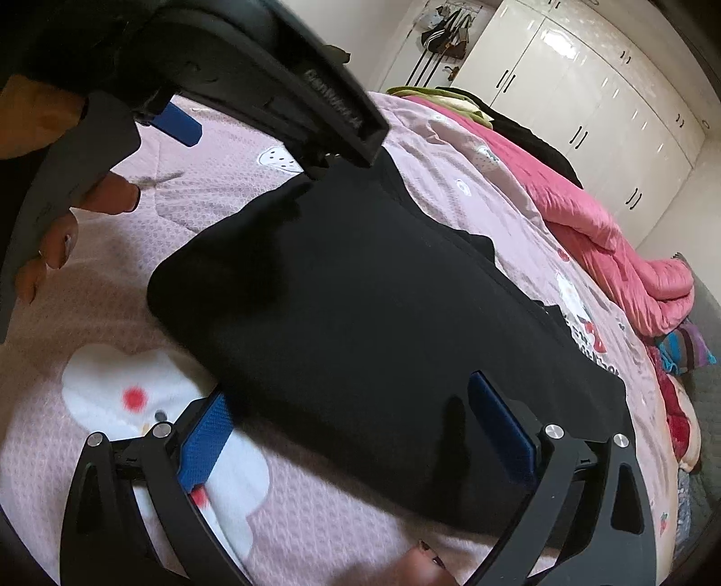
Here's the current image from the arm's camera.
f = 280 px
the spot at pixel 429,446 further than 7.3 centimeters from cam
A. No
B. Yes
B
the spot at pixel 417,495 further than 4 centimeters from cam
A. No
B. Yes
B
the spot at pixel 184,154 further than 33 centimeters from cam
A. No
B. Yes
A
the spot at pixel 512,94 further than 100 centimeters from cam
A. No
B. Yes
B
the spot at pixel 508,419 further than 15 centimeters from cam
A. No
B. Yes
A
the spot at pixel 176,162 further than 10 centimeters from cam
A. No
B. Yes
B
